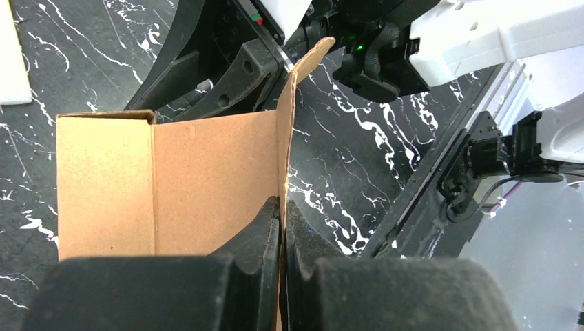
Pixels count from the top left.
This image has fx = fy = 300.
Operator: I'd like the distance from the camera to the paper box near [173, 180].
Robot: 196 millimetres.
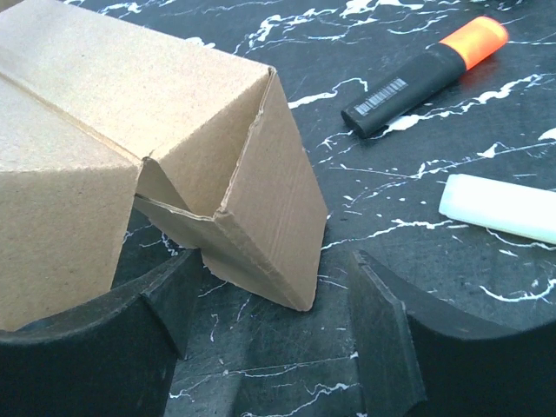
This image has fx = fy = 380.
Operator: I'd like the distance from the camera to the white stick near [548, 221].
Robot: 156 millimetres.
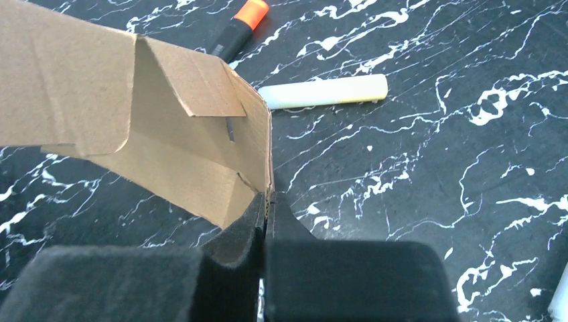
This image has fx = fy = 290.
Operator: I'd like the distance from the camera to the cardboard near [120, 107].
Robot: 112 millimetres.
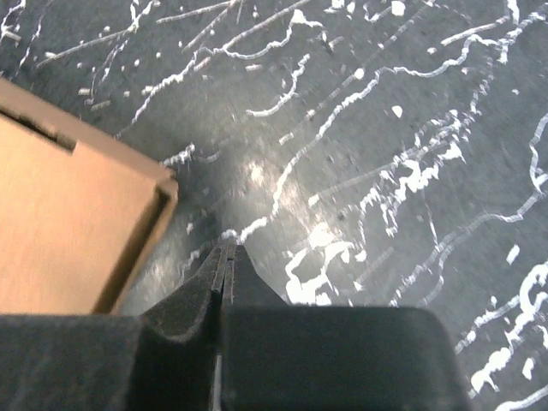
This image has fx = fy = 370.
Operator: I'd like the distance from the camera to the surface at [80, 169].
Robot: 121 millimetres.
